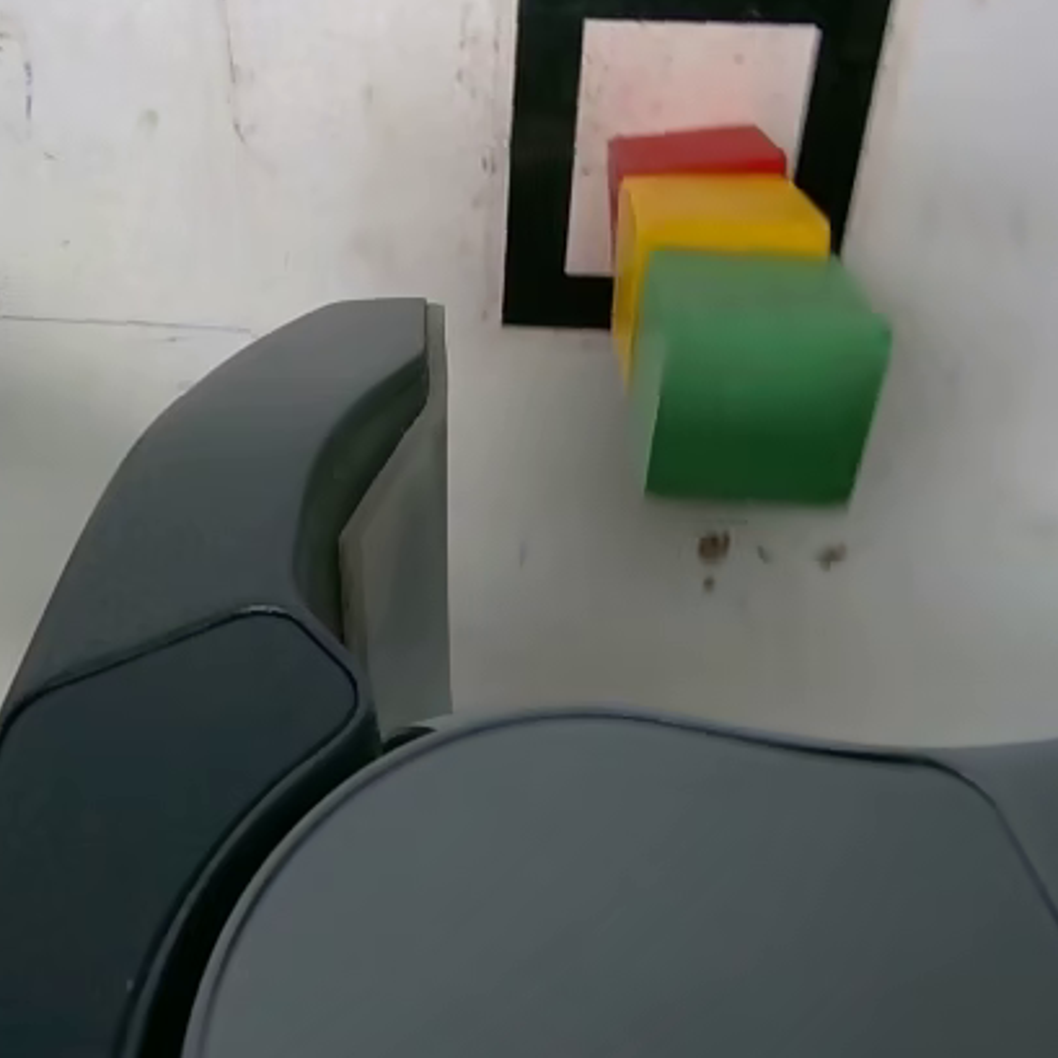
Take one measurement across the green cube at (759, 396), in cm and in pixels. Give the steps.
True size ≈ 4.9 cm
Opposite edges: (753, 501), (767, 258)
Size in the image = √((767 - 753)² + (501 - 258)²) = 243 px
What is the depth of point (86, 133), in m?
0.289
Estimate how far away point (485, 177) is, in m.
0.286
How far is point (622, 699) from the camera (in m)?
0.370
